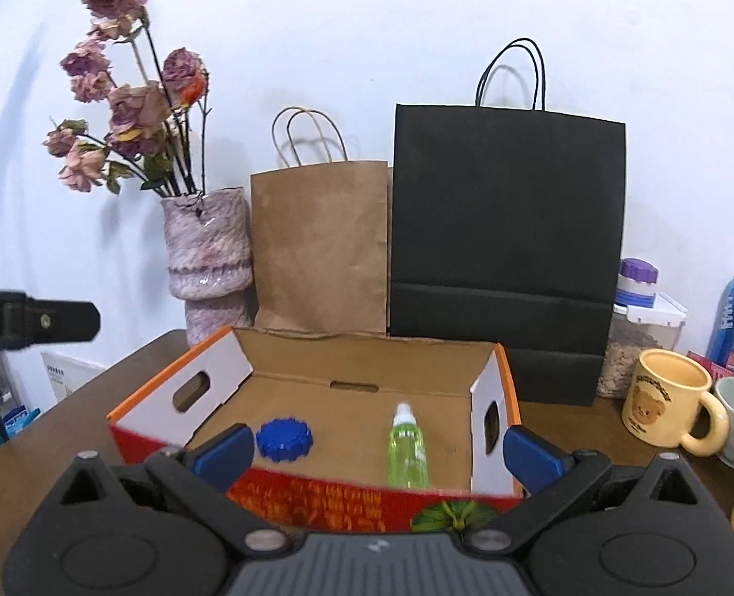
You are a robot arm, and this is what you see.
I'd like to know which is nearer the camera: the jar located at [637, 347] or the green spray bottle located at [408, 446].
It looks like the green spray bottle is nearer.
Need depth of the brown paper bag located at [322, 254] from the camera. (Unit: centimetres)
Roughly 49.1 cm from the viewpoint.
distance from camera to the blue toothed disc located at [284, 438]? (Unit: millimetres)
I'd say 334 mm.
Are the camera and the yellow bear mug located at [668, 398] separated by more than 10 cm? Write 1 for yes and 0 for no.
1
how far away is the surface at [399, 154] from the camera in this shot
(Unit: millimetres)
393 mm from the camera.
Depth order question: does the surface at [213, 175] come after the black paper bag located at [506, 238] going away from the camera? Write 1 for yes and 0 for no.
1
